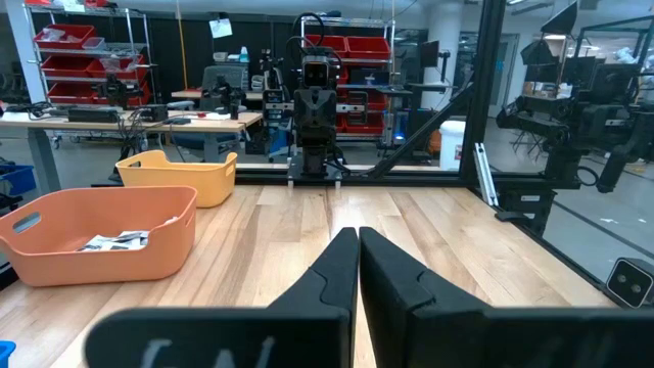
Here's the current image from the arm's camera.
What is the depth value of the spot at (606, 130)? Answer in centimetres. No need to be exact. Reply in plain English. -> Close to 70 centimetres.
depth from camera for the spot at (22, 60)
Answer in centimetres. No need to be exact. Reply in plain English. -> Around 362 centimetres.
Checking: how far is the spot at (547, 342) from my camera right now? Answer in centimetres. No need to be exact. Reply in plain English. -> That's 3 centimetres.
I wonder if the spot at (35, 345) is further away from the camera than the spot at (594, 222). Answer yes or no. -> No
